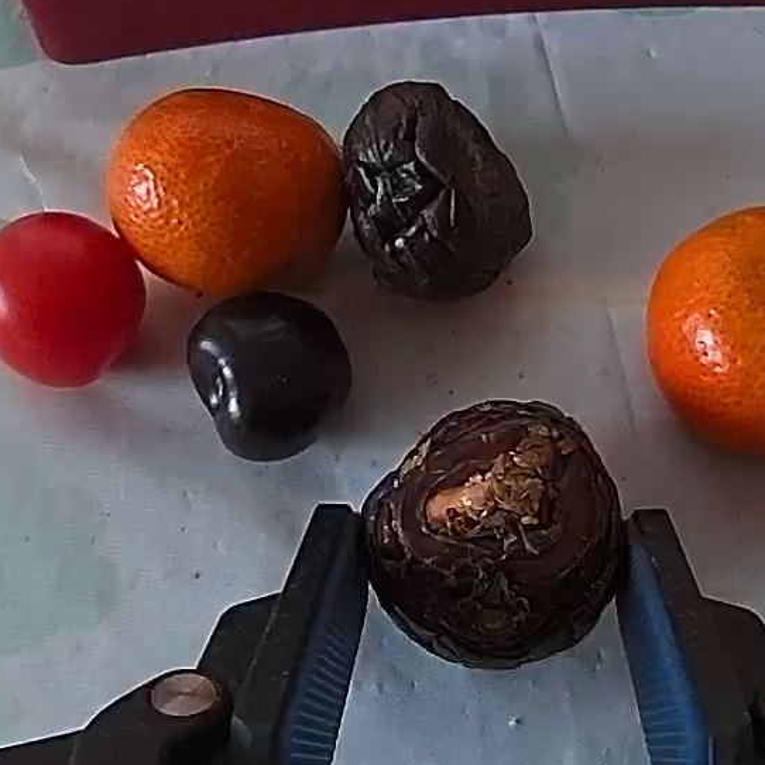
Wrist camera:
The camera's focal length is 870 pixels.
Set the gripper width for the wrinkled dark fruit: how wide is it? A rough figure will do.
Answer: ~3 cm
